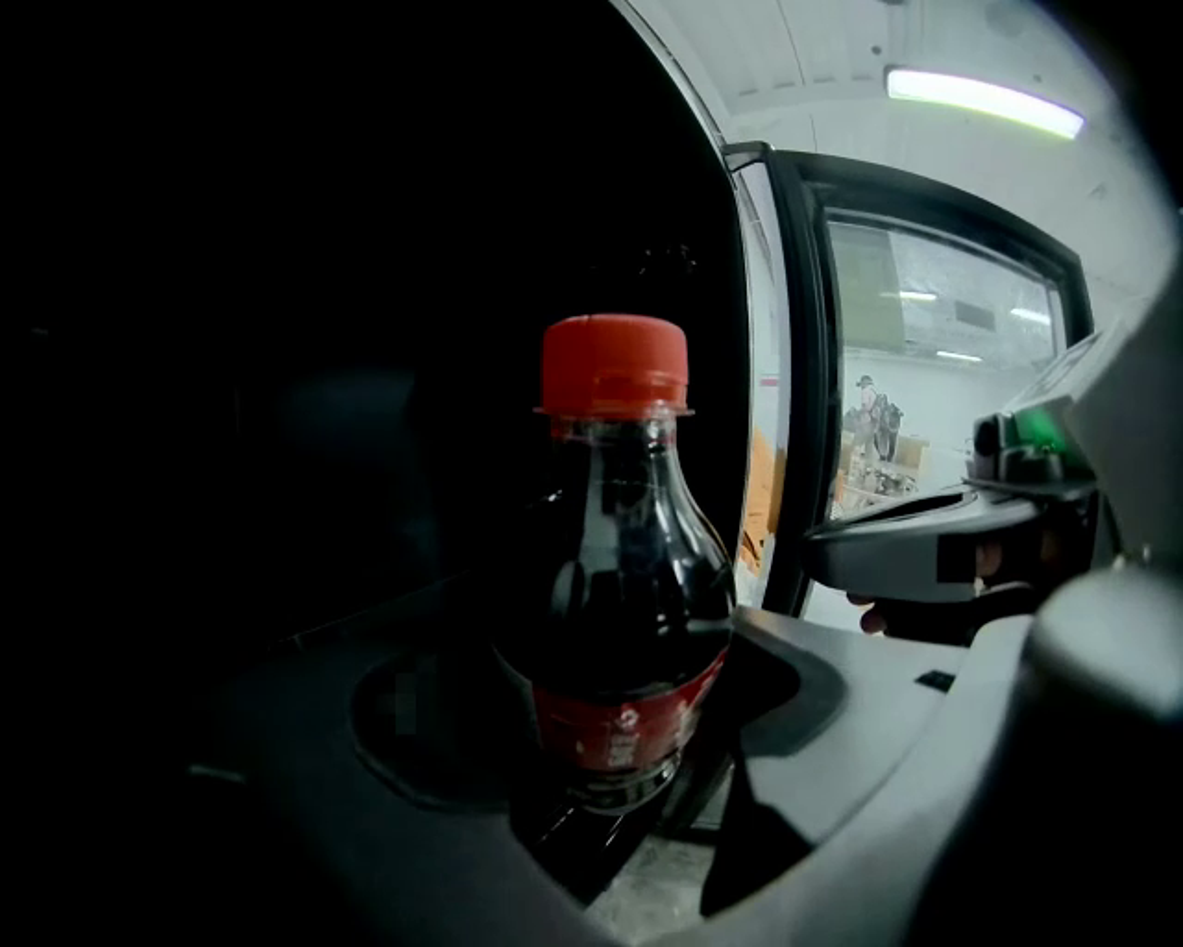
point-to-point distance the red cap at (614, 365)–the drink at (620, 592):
6.7 cm
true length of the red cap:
4.7 cm
